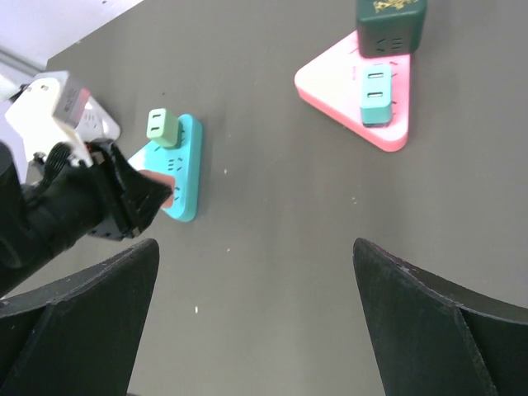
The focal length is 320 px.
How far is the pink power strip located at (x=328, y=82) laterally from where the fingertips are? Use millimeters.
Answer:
Right 72mm
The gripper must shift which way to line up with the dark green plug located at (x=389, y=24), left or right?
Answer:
Right
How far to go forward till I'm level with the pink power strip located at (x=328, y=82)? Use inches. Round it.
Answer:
Approx. 9in
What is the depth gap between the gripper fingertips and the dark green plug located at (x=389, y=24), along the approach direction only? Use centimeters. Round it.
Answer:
Approx. 22cm
